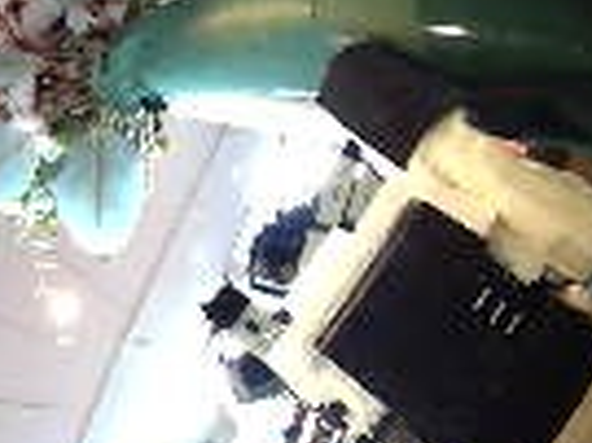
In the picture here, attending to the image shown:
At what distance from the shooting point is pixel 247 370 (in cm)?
19.2

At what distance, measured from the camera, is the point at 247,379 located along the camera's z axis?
19.0 cm

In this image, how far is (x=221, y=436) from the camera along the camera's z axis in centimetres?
35.9

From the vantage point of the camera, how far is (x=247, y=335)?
20.0 cm
